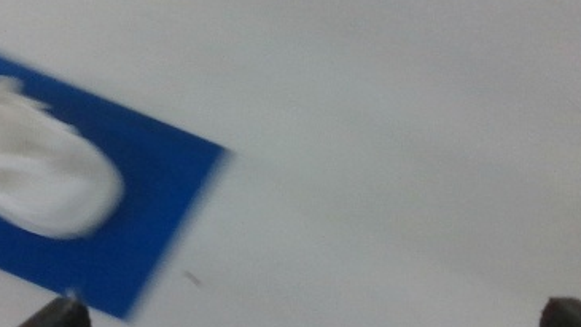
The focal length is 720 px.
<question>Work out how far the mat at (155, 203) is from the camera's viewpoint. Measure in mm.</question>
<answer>348 mm</answer>
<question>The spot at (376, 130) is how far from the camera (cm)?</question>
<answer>38.7 cm</answer>
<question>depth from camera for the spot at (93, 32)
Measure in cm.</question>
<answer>40.4 cm</answer>
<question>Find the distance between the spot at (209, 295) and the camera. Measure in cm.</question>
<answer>32.6 cm</answer>
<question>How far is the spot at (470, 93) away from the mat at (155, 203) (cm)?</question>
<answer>18.8 cm</answer>
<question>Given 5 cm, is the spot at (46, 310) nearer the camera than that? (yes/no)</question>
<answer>no</answer>
